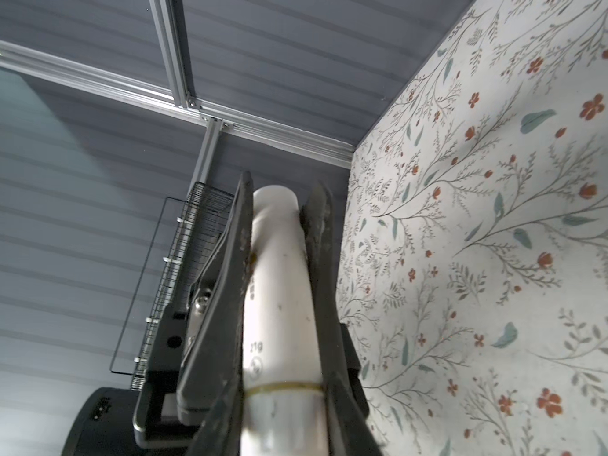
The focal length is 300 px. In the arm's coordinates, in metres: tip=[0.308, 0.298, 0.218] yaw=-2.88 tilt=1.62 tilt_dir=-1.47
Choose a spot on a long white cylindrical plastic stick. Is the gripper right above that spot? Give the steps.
Long white cylindrical plastic stick: at (279, 310)
Spot straight below the gripper: right of the image
Error right in the image ~ 0.023 m (as if seen from straight overhead; perspective puts the point's pixel left of the landing spot)
Error up in the image ~ 0.003 m
Image right, in the arm's axes = (cos(yaw), sin(yaw)) = (cos(-2.88), sin(-2.88)) = (-0.966, -0.259)
Image up, in the arm's axes = (-sin(yaw), cos(yaw)) = (0.259, -0.966)
Move = error right * image right + error up * image up = 0.023 * (-0.966, -0.259) + 0.003 * (0.259, -0.966) = (-0.021, -0.009) m
Goal = tip + move = (0.308, 0.298) + (-0.021, -0.009) = (0.287, 0.289) m
Distance to move = sqrt((-0.021)**2 + (-0.009)**2) = 0.023 m
Lined up (within 0.02 m)? 0.023 >= 0.02, so no
